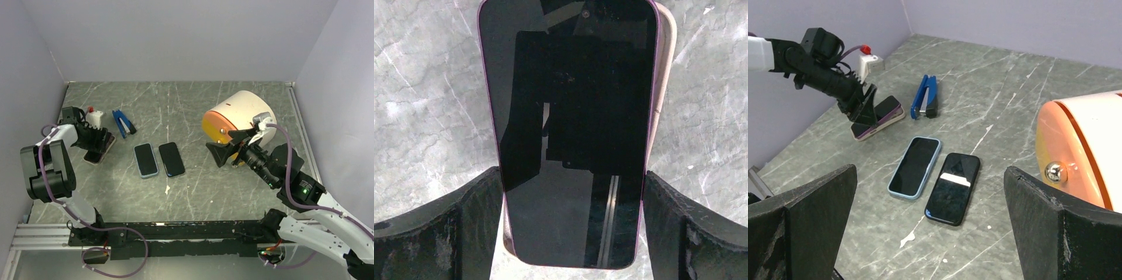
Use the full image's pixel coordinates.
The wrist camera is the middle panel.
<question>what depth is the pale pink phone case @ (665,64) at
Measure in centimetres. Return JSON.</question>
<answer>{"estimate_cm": 14.2}</answer>
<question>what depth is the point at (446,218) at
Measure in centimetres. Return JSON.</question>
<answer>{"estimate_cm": 8.8}</answer>
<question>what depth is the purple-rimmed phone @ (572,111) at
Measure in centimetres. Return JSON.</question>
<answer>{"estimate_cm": 12.2}</answer>
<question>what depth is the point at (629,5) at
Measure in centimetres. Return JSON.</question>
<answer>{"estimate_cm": 10.0}</answer>
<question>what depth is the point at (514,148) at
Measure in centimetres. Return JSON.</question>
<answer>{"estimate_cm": 13.4}</answer>
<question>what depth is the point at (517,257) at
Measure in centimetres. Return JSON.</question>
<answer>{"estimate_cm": 17.5}</answer>
